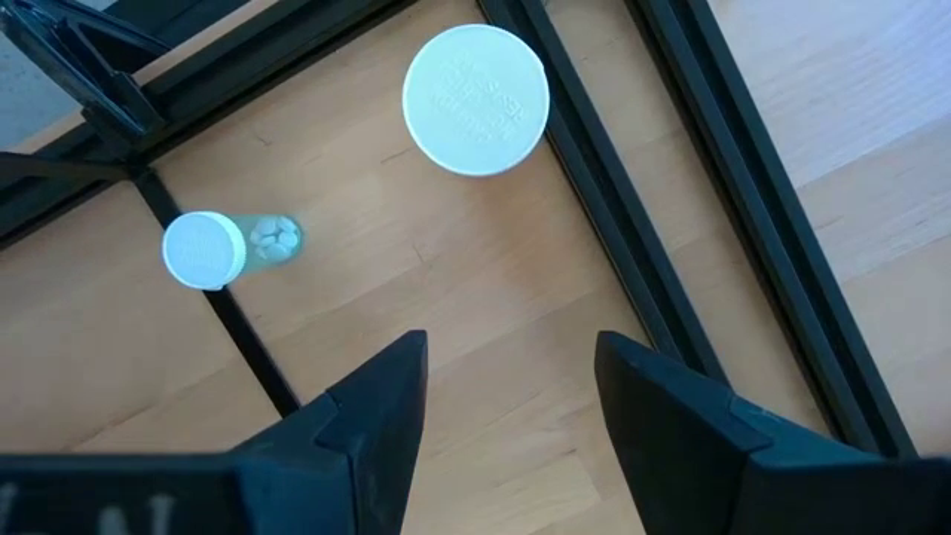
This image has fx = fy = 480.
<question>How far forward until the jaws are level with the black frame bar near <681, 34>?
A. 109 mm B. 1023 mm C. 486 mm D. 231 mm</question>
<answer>A</answer>
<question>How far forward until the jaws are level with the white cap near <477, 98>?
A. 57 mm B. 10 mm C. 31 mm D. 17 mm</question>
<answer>A</answer>
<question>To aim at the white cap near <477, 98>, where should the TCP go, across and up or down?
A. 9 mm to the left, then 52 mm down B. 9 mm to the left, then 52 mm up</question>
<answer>B</answer>
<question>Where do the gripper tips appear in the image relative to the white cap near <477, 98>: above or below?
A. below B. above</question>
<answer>A</answer>
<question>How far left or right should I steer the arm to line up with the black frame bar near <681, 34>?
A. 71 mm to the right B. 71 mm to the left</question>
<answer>A</answer>
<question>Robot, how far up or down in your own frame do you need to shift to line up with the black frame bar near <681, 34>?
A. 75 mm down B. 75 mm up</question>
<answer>B</answer>
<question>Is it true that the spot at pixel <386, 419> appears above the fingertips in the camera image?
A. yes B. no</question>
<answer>B</answer>
